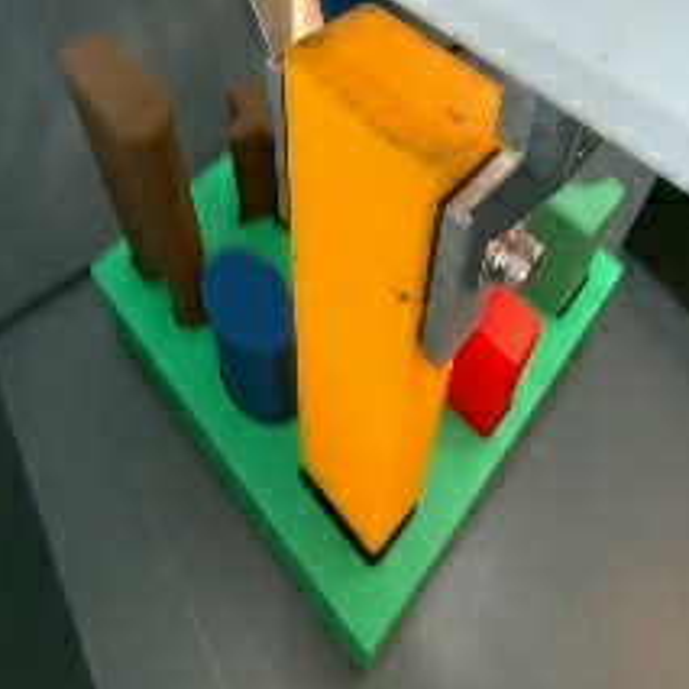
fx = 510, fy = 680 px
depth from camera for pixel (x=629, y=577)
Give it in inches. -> 10.9
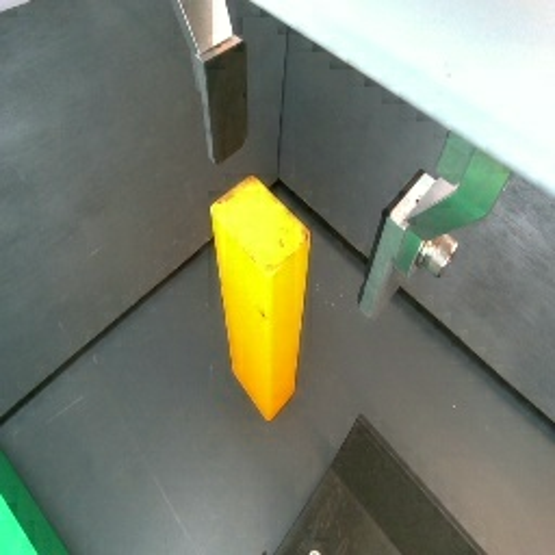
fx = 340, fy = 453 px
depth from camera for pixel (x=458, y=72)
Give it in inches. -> 2.6
